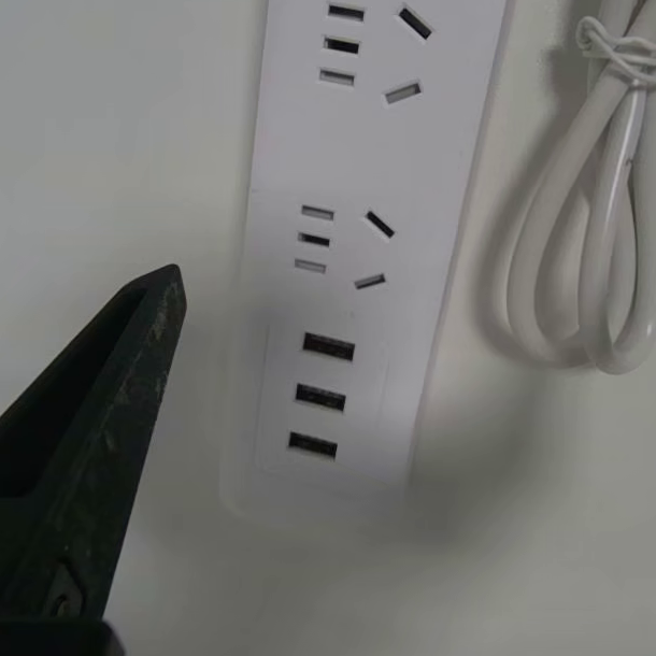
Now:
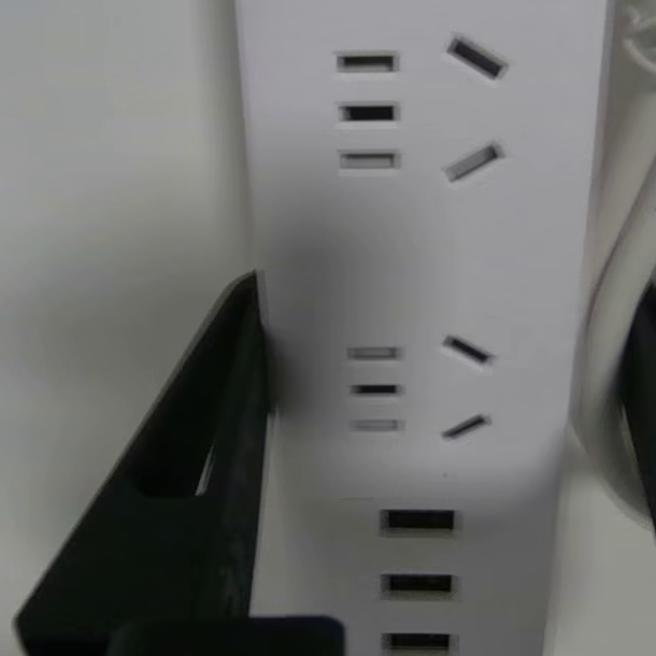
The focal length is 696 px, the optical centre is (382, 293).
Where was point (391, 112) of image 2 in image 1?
[356, 48]
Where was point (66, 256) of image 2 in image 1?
[127, 153]
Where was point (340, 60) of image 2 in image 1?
[330, 8]
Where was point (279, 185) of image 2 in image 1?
[281, 92]
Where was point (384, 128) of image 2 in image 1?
[350, 57]
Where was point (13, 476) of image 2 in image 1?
[64, 330]
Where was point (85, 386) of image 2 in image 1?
[129, 259]
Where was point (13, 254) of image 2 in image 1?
[88, 148]
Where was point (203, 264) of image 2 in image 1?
[227, 166]
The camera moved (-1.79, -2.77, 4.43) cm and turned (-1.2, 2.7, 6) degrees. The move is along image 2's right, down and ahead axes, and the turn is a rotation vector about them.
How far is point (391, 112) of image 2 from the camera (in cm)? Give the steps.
In image 1: (356, 48)
Lens distortion: small
Corrected for the turn = (356, 48) rotated by (1.2, -2.7, -6) degrees = (296, 36)
Shift in x = 296 - 391 = -95 px
Pixels from centre = 296 - 382 = -86 px
Depth = (focal length * move right - pixels from centre * move ahead) / shift = (696 * (-1.79) - (-86) * 4.43) / (-95) = (-1245.84 - (-380.98)) / (-95) = -864.86 / (-95) = 9.1 cm
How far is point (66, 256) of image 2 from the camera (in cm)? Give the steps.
In image 1: (127, 153)
Lens distortion: small
Corrected for the turn = (127, 153) rotated by (1.2, -2.7, -6) degrees = (74, 165)
Shift in y = 165 - 256 = -91 px
Pixels from centre = 165 - 293 = -128 px
Depth = (focal length * move down - pixels from centre * move ahead) / shift = (696 * (-2.77) - (-128) * 4.43) / (-91) = (-1927.92 - (-567.04)) / (-91) = -1360.88 / (-91) = 15.0 cm
